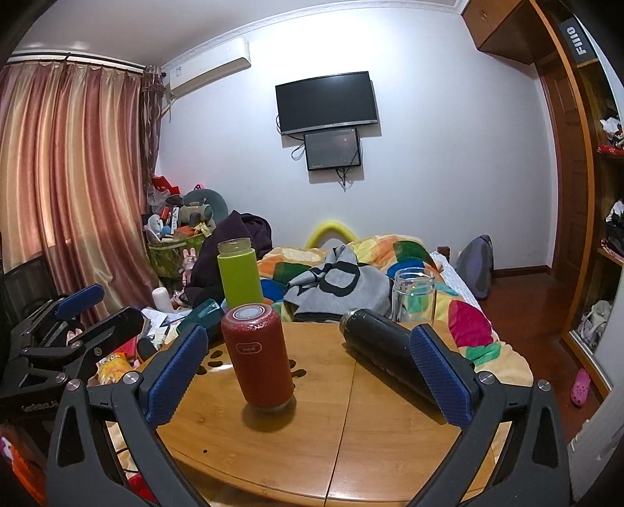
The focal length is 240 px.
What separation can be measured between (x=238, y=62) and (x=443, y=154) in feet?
5.98

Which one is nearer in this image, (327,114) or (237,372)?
(237,372)

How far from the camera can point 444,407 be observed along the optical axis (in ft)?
0.22

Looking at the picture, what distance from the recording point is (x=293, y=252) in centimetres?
110.8

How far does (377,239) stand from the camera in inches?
43.11

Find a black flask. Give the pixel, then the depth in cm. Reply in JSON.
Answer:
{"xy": [385, 346], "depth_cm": 27.1}

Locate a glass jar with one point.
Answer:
(413, 294)

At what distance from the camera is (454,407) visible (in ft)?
0.20

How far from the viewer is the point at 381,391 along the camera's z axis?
0.838 ft

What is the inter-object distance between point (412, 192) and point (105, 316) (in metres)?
2.48

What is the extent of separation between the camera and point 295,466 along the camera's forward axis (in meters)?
0.17

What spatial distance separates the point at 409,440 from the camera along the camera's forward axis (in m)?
0.18

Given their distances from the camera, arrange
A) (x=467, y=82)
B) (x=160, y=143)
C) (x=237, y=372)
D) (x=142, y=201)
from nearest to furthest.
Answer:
(x=237, y=372), (x=467, y=82), (x=142, y=201), (x=160, y=143)

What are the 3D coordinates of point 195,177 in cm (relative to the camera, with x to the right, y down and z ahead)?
(-102.5, -76.0, 198.9)

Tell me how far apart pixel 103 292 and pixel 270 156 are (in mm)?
1836

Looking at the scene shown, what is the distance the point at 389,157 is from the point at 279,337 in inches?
68.04

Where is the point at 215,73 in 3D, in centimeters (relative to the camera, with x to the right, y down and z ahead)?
(-80.9, -165.4, 156.5)

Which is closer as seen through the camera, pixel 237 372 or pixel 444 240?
pixel 237 372

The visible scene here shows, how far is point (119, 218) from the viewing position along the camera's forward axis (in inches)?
57.45
